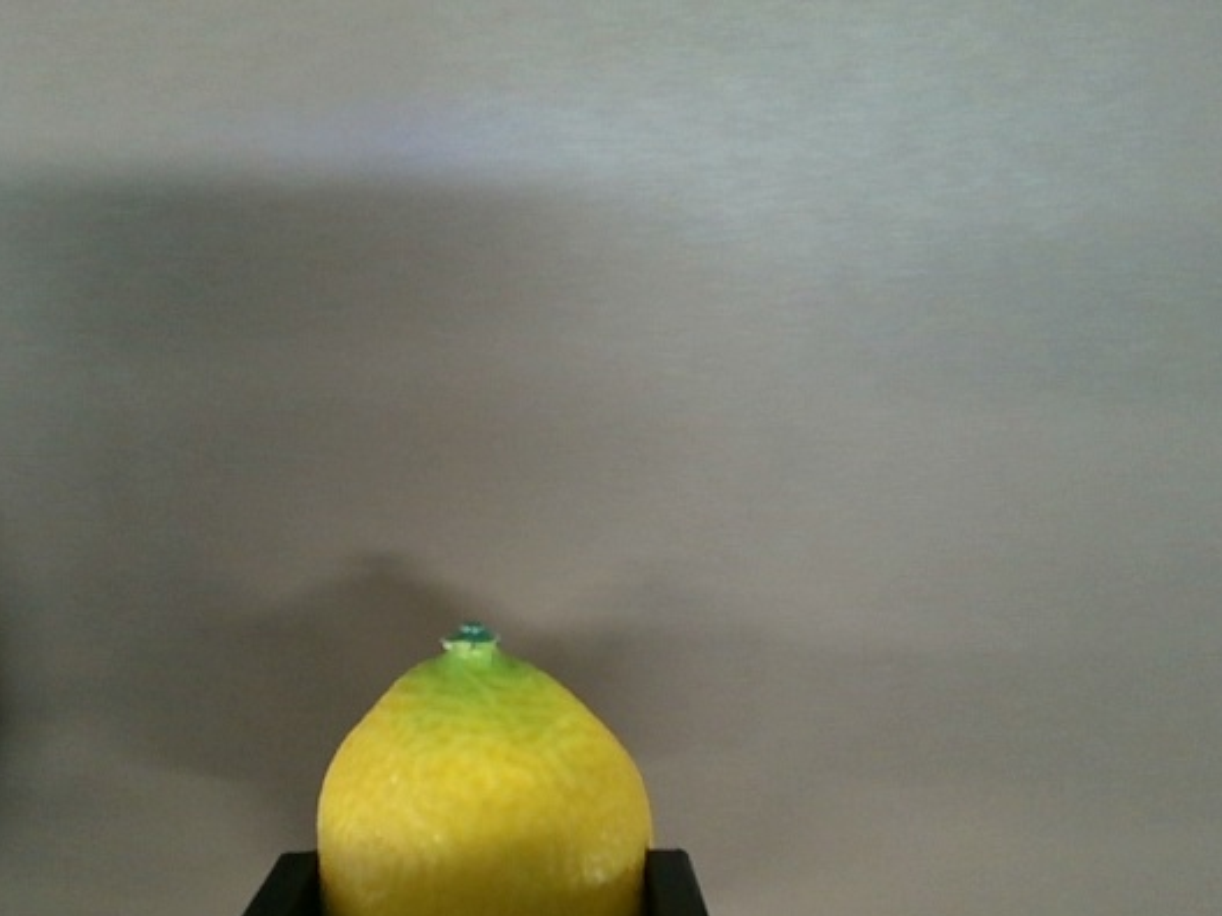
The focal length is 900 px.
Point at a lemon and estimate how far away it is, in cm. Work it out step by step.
Pixel: (483, 812)
Edges: (321, 868), (641, 868)
Span in pixels = 641 − 321 = 320 px
True span ≈ 5.4 cm
Depth = focal length × true span ÷ span in pixels = 900 × 5.4 ÷ 320 = 15.2 cm
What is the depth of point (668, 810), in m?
0.223
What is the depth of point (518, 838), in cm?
14.2
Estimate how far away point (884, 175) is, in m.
0.171
